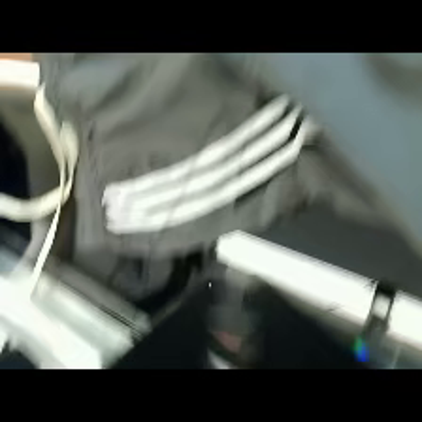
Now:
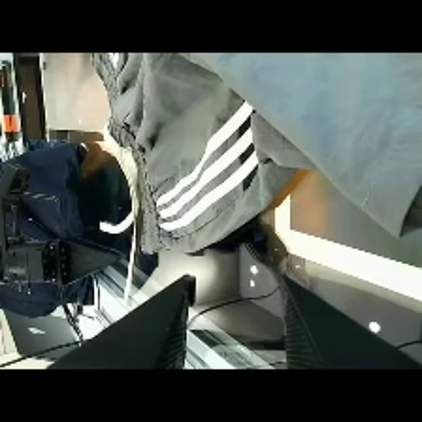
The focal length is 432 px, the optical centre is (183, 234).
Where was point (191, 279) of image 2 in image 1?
on the gripper
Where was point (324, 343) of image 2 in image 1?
on the gripper
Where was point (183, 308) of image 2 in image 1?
on the gripper
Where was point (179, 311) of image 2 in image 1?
on the gripper
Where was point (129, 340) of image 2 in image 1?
on the gripper
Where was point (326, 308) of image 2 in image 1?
on the gripper
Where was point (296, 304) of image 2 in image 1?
on the gripper
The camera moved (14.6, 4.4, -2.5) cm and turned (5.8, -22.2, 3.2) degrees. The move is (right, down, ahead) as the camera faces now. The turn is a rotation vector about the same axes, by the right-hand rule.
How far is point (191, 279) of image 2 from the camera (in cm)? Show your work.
Same point in image 1: it moves with the camera, so can't triangulate
Depth by eye: about 16.1 cm
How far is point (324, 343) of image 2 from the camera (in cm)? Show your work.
Same point in image 1: it moves with the camera, so can't triangulate
Depth by eye: about 11.2 cm
